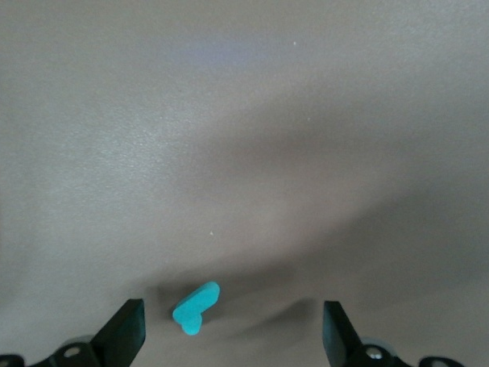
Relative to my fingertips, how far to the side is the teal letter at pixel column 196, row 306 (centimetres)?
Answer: left 1.8
